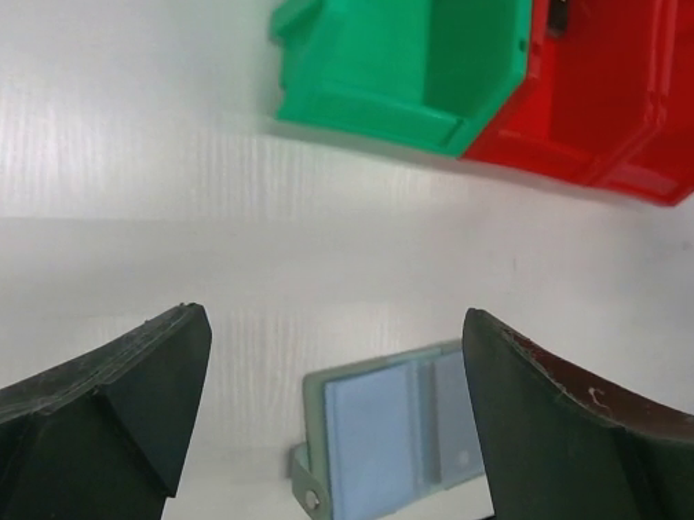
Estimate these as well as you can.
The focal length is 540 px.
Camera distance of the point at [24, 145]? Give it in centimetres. approximately 24.4 centimetres
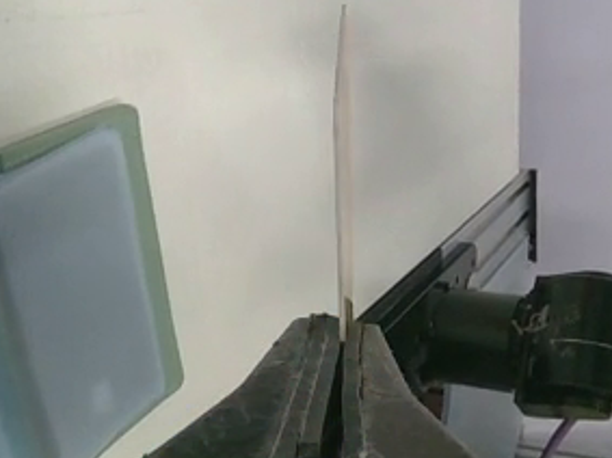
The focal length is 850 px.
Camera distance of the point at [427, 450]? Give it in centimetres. approximately 8.5 centimetres
